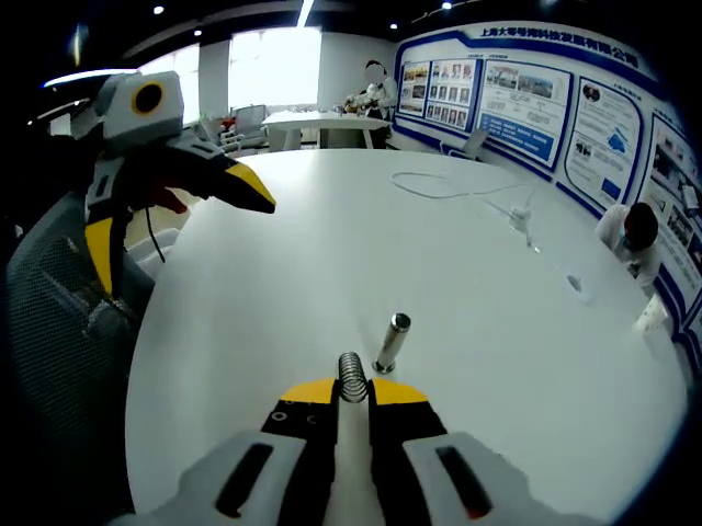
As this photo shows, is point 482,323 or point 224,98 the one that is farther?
point 224,98

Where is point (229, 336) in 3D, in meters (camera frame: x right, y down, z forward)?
(-0.104, 0.055, 0.166)

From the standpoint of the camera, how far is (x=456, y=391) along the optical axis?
146 mm

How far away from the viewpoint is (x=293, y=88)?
3.146 m

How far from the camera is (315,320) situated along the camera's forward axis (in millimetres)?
189

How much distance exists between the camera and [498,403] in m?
0.135

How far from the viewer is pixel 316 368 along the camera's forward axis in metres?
0.157

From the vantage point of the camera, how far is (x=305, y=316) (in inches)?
7.57

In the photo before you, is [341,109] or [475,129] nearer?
[475,129]

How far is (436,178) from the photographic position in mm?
522

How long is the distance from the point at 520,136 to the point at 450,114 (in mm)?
1239

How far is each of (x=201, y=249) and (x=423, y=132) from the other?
389.4cm

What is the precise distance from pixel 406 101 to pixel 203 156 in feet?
14.915

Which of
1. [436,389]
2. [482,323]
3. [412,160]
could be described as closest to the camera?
[436,389]

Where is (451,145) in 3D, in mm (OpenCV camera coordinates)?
(1328, -1731, 2640)

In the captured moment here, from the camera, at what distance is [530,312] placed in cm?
20.9

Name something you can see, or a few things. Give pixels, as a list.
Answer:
- window [264, 66]

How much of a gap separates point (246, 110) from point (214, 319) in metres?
3.522
